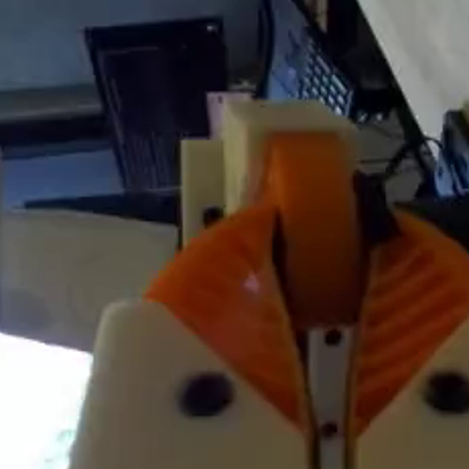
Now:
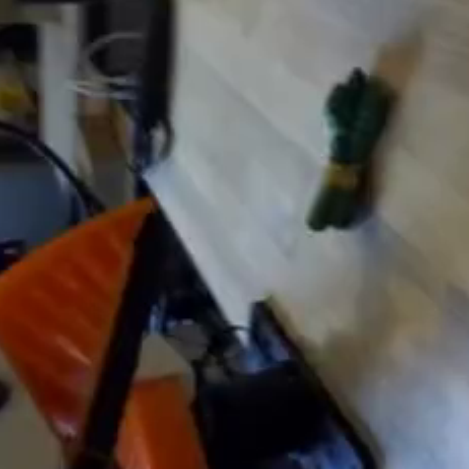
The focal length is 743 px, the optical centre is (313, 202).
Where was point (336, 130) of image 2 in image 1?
out of view
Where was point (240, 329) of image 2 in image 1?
[431, 141]
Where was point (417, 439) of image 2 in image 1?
out of view
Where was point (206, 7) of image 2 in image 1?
out of view
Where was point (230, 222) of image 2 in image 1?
[426, 9]
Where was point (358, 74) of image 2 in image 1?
out of view
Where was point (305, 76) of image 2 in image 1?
out of view
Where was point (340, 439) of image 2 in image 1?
out of view
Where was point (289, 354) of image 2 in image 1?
out of view
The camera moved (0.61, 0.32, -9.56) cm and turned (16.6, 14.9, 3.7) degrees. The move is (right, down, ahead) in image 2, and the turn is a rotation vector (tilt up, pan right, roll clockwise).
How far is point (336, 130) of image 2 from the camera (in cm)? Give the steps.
In image 1: out of view, so can't triangulate
Depth ≈ 43.8 cm
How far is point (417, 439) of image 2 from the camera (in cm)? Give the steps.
In image 1: out of view, so can't triangulate
Depth ≈ 43.3 cm
